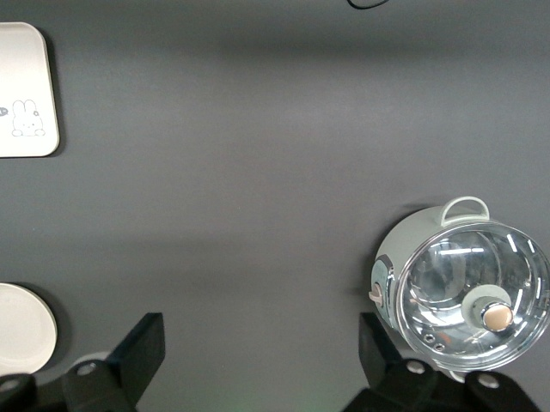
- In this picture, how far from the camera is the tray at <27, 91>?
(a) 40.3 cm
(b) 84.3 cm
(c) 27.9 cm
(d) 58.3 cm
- (d)
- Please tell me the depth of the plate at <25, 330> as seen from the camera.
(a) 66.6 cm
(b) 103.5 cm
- (a)
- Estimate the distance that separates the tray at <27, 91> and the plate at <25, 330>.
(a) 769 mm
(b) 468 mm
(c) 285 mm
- (b)
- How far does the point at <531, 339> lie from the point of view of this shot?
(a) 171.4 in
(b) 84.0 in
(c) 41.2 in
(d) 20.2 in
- (d)
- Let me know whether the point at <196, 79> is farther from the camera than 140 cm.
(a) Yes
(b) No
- (b)
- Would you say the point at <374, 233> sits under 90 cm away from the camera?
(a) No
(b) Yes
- (b)
